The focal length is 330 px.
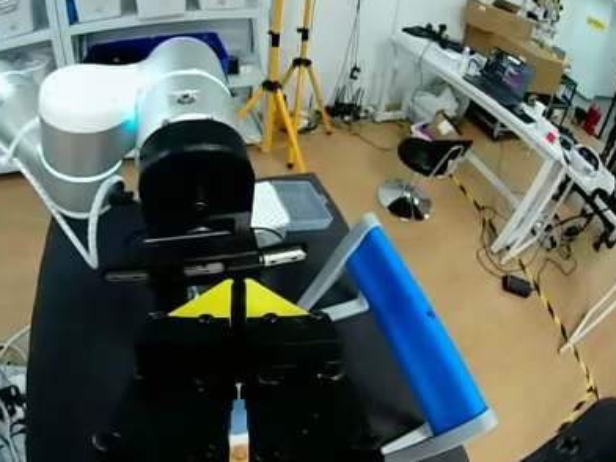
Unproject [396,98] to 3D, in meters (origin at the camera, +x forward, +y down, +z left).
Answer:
(2.853, -1.185, -0.872)

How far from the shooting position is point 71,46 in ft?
3.87

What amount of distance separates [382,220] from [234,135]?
6.007 feet

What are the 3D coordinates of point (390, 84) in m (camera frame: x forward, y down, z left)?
(2.653, -1.237, -0.771)

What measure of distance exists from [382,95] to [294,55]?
905 mm

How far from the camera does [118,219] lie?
0.67 m

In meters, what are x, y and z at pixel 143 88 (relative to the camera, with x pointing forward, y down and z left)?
(0.270, -0.135, 0.157)

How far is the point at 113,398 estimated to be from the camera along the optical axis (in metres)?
0.43

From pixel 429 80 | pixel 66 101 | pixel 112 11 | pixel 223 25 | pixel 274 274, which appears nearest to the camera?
pixel 66 101

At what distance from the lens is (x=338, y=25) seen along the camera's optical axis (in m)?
2.17

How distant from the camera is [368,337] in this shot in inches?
23.30

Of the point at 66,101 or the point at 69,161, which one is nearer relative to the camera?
the point at 66,101

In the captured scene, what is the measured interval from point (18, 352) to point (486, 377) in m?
2.10

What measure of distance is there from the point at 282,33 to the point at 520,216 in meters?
1.96

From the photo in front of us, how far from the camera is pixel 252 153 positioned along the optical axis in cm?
213.5

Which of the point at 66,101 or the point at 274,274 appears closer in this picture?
the point at 66,101

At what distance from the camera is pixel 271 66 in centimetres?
163.4

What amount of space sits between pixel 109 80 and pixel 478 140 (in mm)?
3178

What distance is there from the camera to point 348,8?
2084 mm

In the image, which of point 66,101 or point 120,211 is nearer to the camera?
point 66,101

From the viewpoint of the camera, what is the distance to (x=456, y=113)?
2635mm

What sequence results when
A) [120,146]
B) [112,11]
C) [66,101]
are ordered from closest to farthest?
[66,101] < [120,146] < [112,11]

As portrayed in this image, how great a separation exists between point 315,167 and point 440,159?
0.89 m
